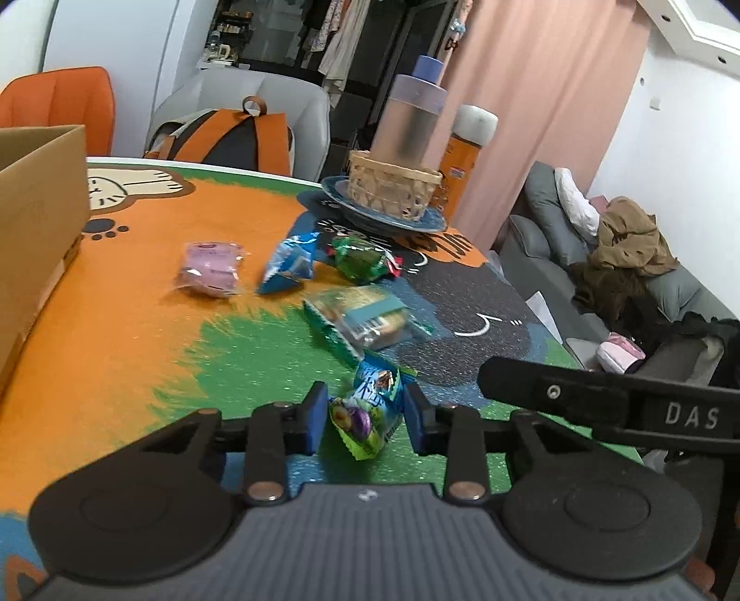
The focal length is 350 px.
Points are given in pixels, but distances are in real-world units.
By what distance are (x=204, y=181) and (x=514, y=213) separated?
2032 mm

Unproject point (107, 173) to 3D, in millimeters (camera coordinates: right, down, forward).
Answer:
(-344, -179, 333)

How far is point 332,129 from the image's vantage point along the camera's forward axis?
295.9 centimetres

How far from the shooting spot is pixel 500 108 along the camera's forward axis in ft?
4.831

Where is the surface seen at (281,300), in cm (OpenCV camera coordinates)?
(-6.1, -0.6, 24.2)

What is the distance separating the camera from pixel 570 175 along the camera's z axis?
1.827m

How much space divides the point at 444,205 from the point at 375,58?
307.6cm

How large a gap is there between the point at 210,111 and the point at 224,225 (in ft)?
1.924

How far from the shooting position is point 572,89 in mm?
1478

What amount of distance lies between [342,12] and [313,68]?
2.548 ft

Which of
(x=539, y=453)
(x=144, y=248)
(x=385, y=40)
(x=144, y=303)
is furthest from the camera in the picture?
(x=385, y=40)

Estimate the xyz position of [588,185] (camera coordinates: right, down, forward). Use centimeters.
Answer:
(160.1, -89.1, 200.8)

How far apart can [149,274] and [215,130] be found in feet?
1.916

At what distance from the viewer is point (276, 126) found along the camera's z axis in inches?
26.25

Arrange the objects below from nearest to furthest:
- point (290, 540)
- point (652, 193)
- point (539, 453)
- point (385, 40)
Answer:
point (290, 540)
point (539, 453)
point (652, 193)
point (385, 40)

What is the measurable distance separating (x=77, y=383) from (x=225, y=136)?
673 millimetres

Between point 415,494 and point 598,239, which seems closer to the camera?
point 415,494

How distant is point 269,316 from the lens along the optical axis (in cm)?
22.5

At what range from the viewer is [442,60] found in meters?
1.251

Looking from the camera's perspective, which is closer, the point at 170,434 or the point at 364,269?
the point at 170,434

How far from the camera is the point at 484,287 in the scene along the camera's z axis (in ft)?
1.244

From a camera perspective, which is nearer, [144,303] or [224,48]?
[144,303]

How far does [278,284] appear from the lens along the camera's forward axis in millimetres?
241
